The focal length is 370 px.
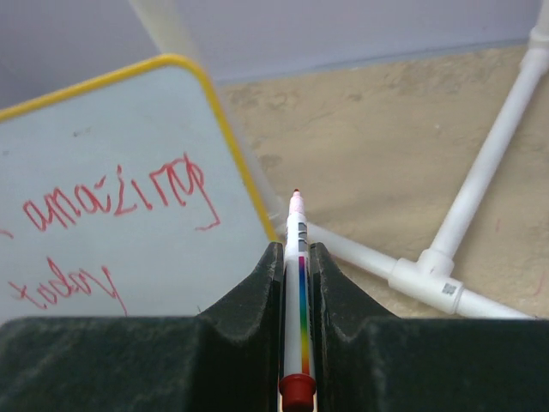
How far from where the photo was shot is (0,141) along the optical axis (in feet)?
0.964

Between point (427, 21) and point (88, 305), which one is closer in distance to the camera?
point (88, 305)

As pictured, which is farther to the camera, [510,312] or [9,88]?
[9,88]

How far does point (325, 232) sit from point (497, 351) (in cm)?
39.4

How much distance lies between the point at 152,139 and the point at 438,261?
279mm

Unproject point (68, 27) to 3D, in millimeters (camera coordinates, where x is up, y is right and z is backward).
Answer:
(324, -375, -706)

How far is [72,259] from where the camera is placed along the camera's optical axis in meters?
0.353

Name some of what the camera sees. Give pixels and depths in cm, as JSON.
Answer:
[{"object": "marker", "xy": [299, 292], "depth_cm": 12.0}]

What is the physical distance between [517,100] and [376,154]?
0.179 metres

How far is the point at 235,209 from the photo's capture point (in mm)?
299

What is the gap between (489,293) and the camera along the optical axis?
350 millimetres

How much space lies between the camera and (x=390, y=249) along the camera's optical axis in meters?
0.411

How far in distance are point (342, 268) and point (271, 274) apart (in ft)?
1.053

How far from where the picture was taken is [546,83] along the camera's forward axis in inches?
17.92

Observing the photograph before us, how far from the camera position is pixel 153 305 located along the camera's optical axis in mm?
374

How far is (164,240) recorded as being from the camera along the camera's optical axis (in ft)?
1.070

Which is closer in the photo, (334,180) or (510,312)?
(510,312)

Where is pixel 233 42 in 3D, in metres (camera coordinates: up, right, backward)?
(0.284, -0.070, -0.655)
